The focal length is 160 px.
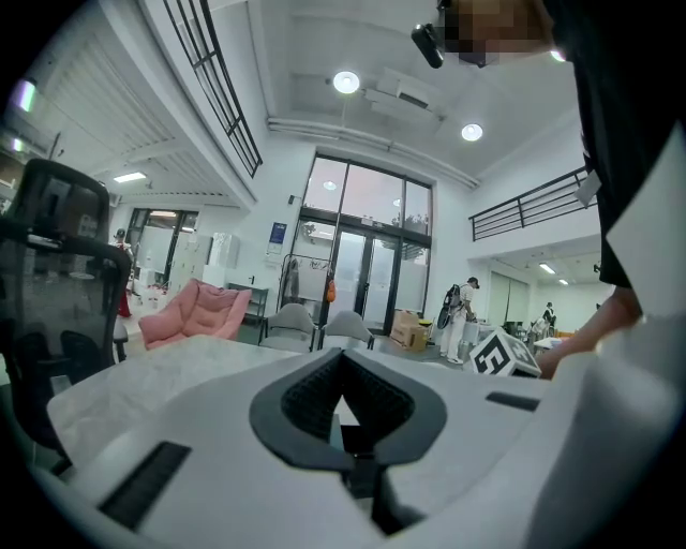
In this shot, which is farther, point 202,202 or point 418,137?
point 418,137

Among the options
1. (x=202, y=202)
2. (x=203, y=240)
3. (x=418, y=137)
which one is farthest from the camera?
(x=418, y=137)

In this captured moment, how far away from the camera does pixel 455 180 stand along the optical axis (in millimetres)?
3959

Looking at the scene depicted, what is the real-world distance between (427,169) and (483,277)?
11.773 feet

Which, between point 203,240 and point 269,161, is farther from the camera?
point 269,161

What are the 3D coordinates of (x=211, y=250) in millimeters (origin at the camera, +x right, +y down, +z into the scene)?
(-2539, -423, 2671)

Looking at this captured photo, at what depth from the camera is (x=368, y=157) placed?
371.1cm

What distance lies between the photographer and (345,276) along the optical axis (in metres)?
3.70

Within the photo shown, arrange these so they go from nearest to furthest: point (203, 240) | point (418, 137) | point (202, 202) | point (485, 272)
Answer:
point (203, 240) → point (202, 202) → point (418, 137) → point (485, 272)

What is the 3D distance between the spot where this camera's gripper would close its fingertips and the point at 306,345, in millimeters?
1531

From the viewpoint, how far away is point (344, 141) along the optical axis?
11.719ft

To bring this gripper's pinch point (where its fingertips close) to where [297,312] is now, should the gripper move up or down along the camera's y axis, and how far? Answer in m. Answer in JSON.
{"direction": "down", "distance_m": 0.383}

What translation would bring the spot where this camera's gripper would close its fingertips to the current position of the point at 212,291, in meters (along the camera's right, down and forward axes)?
(-1.157, 0.120, 1.114)

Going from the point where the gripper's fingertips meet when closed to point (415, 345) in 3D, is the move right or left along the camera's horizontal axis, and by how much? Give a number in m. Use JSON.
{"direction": "right", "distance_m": 1.571}

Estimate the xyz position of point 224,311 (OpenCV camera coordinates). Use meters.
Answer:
(-0.983, 0.336, 1.175)

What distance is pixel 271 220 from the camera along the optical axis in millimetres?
3216

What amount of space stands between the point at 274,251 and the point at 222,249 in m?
1.05

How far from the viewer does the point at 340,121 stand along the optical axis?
10.694 feet

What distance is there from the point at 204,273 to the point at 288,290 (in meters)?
1.71

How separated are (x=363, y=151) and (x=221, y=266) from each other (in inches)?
170.07

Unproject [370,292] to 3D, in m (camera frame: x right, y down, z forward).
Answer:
(0.699, 0.485, 3.786)

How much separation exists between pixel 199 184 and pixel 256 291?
8.524 feet

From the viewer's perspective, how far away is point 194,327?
1.00m

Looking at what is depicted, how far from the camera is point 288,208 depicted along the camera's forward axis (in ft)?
10.81

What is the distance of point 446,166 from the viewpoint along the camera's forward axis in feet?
11.78

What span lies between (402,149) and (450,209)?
2.13m

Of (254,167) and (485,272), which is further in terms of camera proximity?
(485,272)
